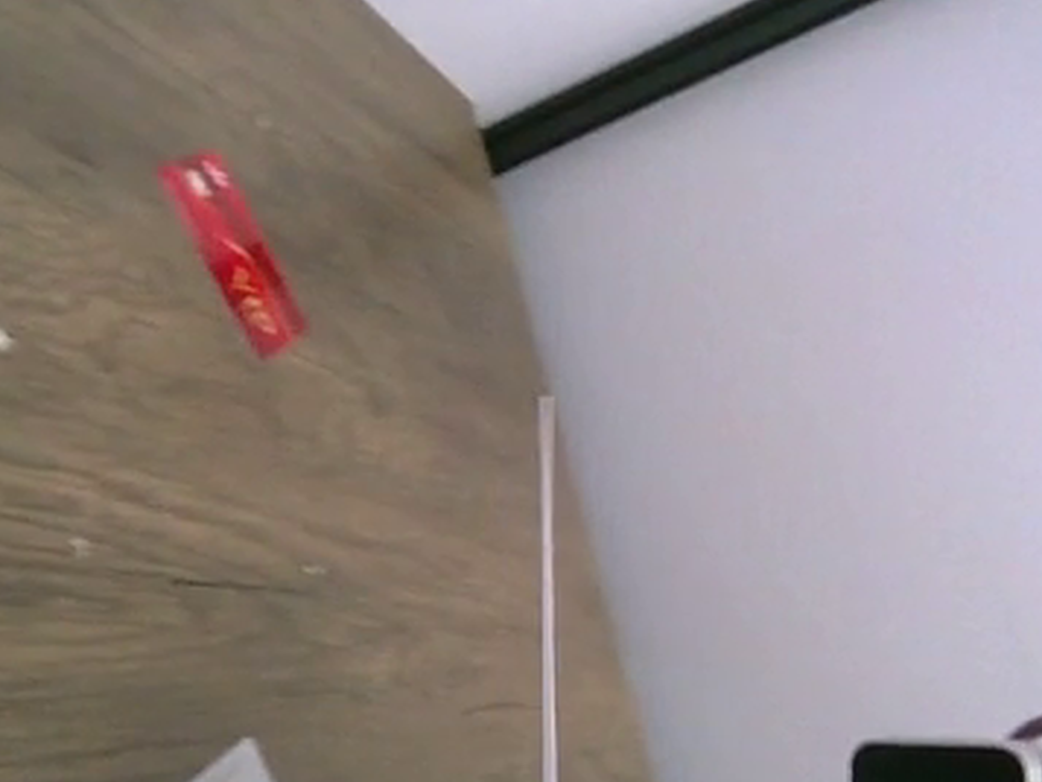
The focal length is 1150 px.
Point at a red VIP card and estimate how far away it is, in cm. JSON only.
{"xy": [229, 243], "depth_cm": 47.6}
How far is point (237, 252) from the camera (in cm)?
48.1
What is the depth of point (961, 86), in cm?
77.7
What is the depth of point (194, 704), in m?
0.365
